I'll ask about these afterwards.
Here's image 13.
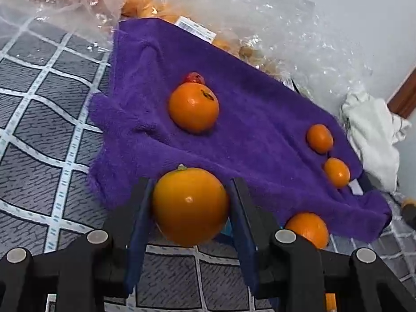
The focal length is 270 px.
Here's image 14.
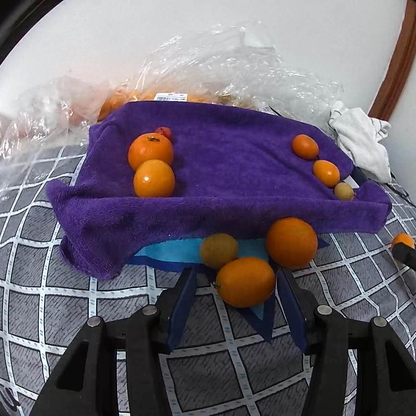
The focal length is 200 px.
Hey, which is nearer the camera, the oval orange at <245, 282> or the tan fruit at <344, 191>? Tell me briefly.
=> Going with the oval orange.
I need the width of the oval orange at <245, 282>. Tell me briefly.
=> I'd put it at 3.5 cm.
